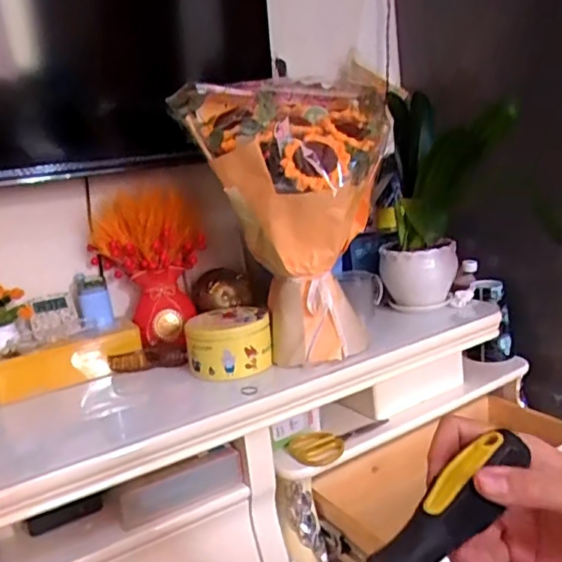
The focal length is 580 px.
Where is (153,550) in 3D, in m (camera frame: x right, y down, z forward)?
(-0.175, 0.371, 0.797)

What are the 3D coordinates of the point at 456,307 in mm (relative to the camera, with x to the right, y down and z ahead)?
(329, 50, 1083)

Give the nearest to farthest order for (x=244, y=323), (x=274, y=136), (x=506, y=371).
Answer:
(x=274, y=136)
(x=244, y=323)
(x=506, y=371)

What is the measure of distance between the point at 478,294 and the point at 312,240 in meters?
0.435

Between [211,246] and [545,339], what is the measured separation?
0.801 meters

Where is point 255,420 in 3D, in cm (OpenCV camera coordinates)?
(-3.5, 19.3, 80.1)

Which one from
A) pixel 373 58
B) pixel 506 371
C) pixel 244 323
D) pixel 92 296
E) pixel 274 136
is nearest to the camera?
pixel 274 136

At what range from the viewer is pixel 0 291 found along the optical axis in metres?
0.883

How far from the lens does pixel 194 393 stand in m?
0.934

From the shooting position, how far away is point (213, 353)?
33.92 inches

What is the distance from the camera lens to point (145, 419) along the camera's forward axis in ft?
3.496

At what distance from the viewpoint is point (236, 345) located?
85.3 centimetres

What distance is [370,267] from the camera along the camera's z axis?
44.17 inches

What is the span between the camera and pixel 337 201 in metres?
0.788

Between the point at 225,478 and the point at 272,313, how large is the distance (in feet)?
0.886

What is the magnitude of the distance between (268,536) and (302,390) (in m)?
0.237

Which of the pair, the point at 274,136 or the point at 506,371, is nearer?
the point at 274,136

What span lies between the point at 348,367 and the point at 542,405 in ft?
1.874

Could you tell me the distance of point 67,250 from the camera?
3.248ft

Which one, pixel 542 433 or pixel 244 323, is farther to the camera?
pixel 542 433

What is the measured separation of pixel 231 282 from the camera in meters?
1.034

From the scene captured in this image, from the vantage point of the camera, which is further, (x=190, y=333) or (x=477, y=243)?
(x=477, y=243)

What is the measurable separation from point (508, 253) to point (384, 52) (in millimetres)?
513
